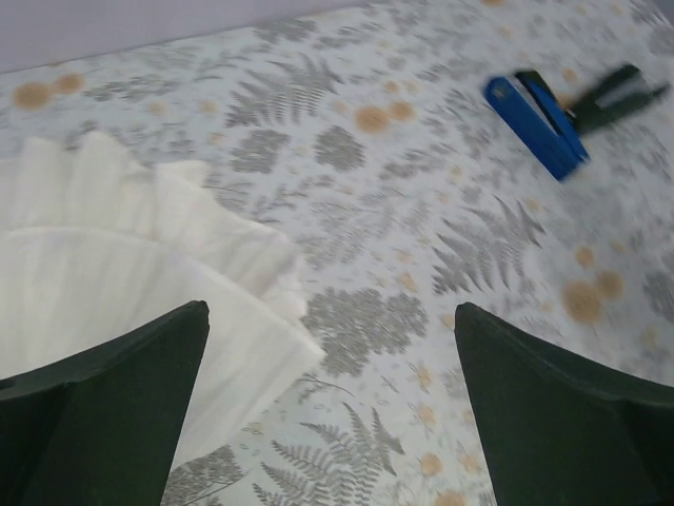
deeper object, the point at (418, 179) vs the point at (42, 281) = the point at (418, 179)
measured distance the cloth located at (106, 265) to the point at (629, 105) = 617 mm
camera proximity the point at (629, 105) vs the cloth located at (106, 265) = the cloth located at (106, 265)
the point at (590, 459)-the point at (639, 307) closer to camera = the point at (590, 459)
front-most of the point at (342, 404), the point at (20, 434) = the point at (20, 434)
